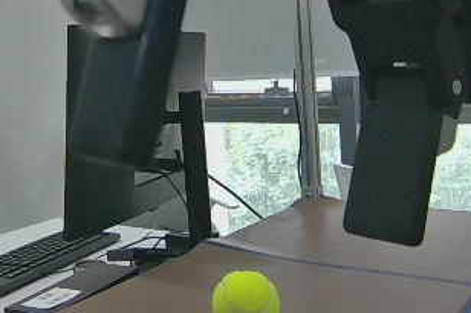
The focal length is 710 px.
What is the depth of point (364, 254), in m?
0.993
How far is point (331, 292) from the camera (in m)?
0.846
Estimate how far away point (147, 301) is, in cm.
84.8
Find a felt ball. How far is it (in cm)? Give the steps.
Location: (243, 300)
Edge pixels: (211, 304), (279, 304)
Size in pixels = 279 - 211 = 68 px
Real size ≈ 6.8 cm
Depth = focal length · real size / size in pixels = 710 · 6.8 / 68 = 71.0 cm
